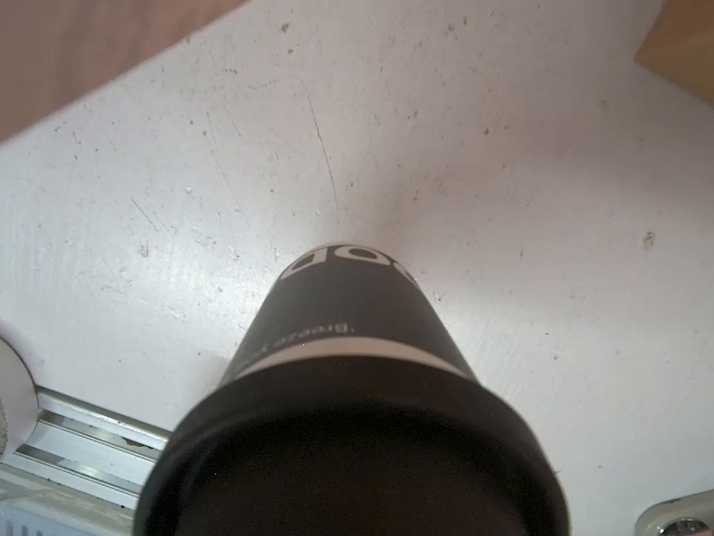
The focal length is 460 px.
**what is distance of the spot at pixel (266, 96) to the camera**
Roughly 0.226 m.

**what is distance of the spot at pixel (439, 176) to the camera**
Roughly 0.228 m.

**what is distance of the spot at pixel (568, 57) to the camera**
Roughly 0.212 m.

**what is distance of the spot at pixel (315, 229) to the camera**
Roughly 0.239 m.

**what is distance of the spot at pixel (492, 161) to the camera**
Roughly 0.224 m.

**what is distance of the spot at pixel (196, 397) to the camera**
Roughly 0.268 m.

